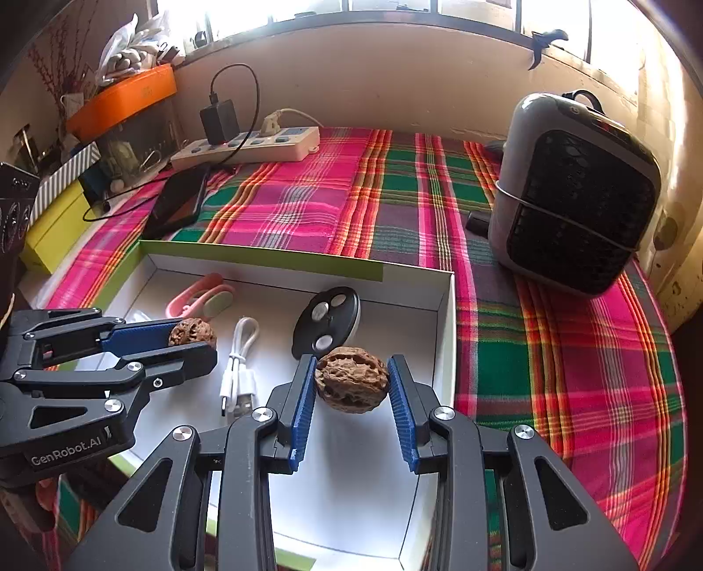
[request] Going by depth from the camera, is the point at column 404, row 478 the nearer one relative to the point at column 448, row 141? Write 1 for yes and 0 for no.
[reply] 1
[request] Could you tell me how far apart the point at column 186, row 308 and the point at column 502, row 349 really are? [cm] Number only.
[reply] 19.9
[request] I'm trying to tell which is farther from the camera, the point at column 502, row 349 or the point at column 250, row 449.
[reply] point at column 502, row 349
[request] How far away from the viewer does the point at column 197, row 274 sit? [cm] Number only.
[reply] 18.8
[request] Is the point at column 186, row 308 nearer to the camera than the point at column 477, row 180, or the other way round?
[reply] point at column 186, row 308
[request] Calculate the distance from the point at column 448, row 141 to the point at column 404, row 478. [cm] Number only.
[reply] 42.1
